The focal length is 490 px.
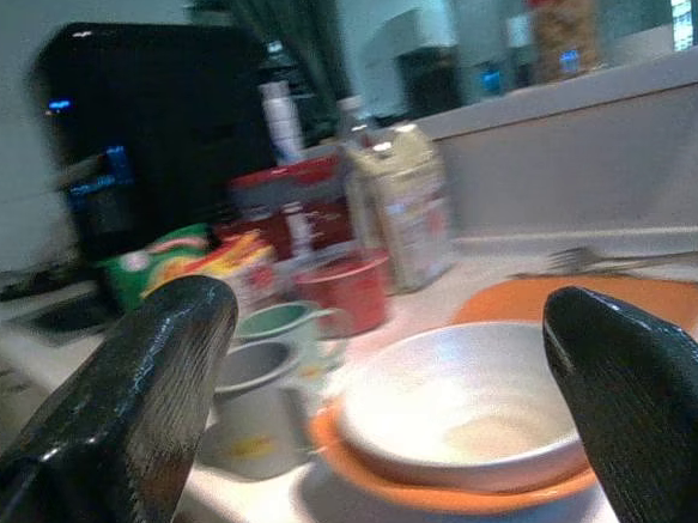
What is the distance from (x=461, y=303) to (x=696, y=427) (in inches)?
21.69

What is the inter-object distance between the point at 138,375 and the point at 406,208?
621 mm

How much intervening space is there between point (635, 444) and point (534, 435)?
0.824 feet

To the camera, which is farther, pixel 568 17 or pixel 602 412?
pixel 568 17

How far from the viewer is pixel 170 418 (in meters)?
0.070

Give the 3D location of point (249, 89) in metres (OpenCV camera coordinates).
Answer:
(-0.164, -0.284, 0.799)

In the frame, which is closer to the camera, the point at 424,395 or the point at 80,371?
the point at 80,371

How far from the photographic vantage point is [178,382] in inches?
2.85

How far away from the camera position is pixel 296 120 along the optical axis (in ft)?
2.881

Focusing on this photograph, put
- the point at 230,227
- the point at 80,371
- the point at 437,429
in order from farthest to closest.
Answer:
the point at 230,227, the point at 437,429, the point at 80,371

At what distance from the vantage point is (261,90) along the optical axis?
81.6cm

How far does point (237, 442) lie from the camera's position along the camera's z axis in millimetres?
346

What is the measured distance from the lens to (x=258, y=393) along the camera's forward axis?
33.7 centimetres

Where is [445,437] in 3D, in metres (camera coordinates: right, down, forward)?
(0.064, 0.116, 0.319)

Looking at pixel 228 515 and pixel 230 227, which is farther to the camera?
pixel 230 227

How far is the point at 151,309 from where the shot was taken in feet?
0.255

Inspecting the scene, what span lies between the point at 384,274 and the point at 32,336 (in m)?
0.798

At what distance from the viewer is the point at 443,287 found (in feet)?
2.223

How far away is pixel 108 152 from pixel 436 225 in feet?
1.573

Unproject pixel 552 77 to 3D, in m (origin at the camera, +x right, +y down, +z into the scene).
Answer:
(0.314, -0.285, 0.744)

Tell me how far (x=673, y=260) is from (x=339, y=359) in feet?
1.308

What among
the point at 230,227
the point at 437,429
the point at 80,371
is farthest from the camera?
the point at 230,227

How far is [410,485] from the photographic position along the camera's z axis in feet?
0.738
